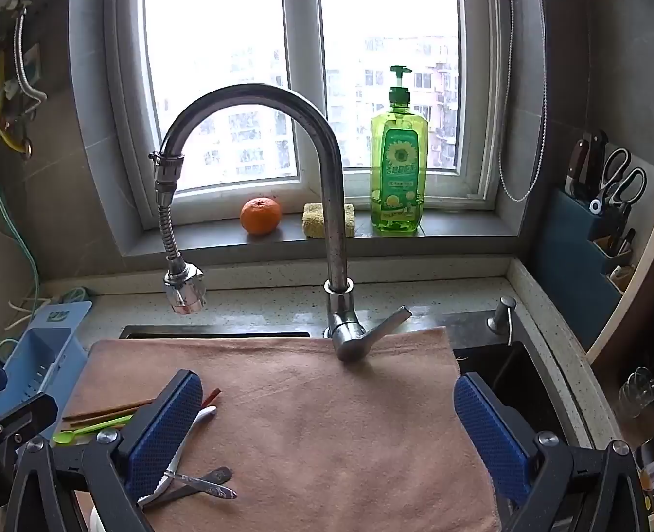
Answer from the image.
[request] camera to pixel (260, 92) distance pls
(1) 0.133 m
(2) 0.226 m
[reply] 2
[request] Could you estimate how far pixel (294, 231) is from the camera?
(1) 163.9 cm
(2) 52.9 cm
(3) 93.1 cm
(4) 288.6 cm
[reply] 2
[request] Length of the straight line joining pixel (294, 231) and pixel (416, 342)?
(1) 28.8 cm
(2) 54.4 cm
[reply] 1
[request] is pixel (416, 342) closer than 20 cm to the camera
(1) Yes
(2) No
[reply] 2
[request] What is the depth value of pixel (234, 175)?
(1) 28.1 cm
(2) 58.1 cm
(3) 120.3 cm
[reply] 2
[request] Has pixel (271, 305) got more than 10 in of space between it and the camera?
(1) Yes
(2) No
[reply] 1
